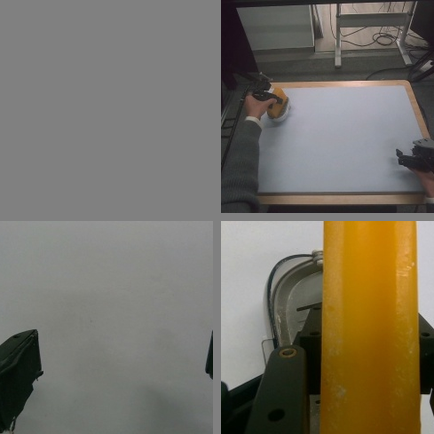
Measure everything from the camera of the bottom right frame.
I'm wondering how far the dull grey metallic-looking dish near 293,301 is from the spot at pixel 332,404. In centimetres, please. I get 9.7 cm.
how far away is the dull grey metallic-looking dish near 293,301 from the camera in this shot
In centimetres, please. 15.4 cm, roughly.
How much is the distance from the spot at pixel 359,374 to the spot at pixel 276,285, in centimetres? About 9.6 cm.
Is the spot at pixel 345,423 or the spot at pixel 321,242 the nearer one? It looks like the spot at pixel 345,423 is nearer.
